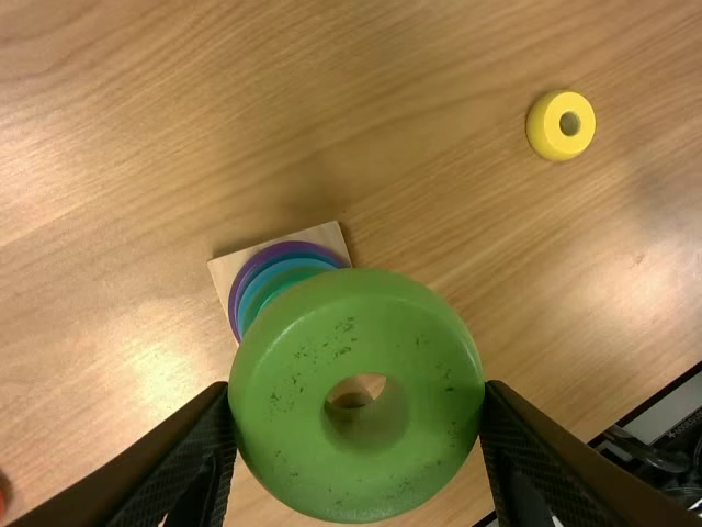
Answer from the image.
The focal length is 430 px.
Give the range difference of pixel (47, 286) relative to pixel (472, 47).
around -4.8 centimetres
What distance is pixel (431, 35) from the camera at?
around 29.3 centimetres
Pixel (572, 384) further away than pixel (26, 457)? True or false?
true
